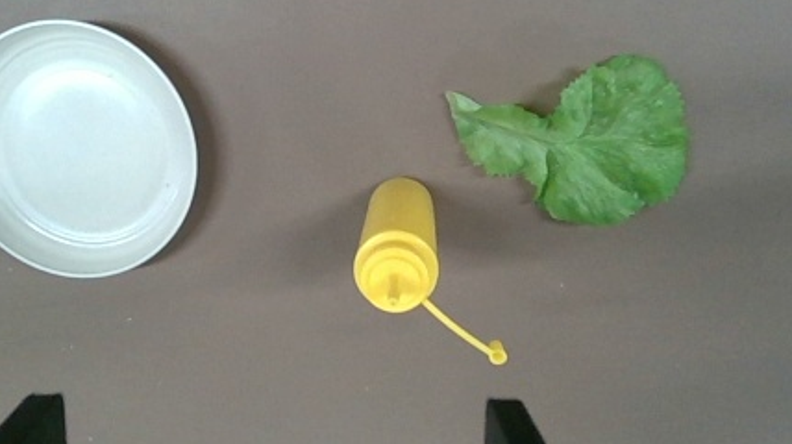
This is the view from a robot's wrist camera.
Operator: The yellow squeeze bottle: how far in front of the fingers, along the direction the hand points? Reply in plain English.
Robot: Ignoring sideways offset, the yellow squeeze bottle is ahead of the fingertips along the tool axis by 224 mm.
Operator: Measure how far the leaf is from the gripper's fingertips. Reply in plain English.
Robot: Straight-line range from the fingertips to the leaf: 398 mm.
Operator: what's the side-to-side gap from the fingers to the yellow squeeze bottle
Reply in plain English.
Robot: For the fingers to line up with the yellow squeeze bottle, the hand should shift 49 mm to the right.
